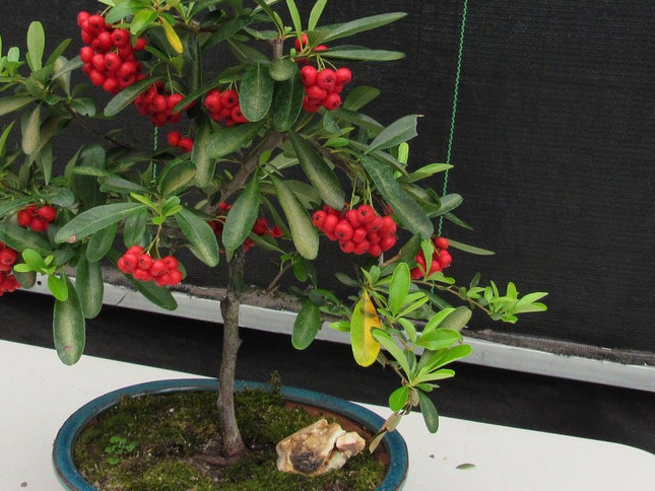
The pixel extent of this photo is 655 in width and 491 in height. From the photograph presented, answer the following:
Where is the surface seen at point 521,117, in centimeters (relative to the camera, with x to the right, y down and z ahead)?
(23, -15, 119)

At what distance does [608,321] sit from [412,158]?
1.02 feet

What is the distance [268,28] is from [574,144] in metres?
0.39

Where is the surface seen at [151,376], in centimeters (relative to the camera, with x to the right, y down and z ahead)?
(-22, 16, 125)

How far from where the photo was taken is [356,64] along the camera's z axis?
47.6 inches

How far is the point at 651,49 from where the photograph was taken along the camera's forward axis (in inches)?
44.6

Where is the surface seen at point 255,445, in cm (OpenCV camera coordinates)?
(-7, 19, 96)

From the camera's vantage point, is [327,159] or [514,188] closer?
[327,159]

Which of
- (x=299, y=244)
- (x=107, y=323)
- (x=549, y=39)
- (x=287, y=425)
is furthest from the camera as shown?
(x=107, y=323)

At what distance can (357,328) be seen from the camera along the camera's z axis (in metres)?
0.78

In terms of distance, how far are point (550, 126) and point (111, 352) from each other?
0.70 metres

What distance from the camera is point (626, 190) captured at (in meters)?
1.19

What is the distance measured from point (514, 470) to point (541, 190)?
33cm

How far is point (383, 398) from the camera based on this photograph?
4.39ft

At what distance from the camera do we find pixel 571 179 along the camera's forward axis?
1197mm

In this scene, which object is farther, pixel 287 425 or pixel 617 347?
pixel 617 347

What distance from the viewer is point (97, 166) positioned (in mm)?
836

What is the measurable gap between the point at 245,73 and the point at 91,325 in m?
0.81

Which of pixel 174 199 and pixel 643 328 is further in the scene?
pixel 643 328

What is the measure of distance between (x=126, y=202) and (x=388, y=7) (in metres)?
0.54

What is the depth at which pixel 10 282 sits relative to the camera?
87 centimetres

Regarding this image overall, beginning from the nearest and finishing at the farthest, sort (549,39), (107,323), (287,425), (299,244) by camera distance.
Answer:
(299,244)
(287,425)
(549,39)
(107,323)

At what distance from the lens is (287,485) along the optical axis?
0.88m
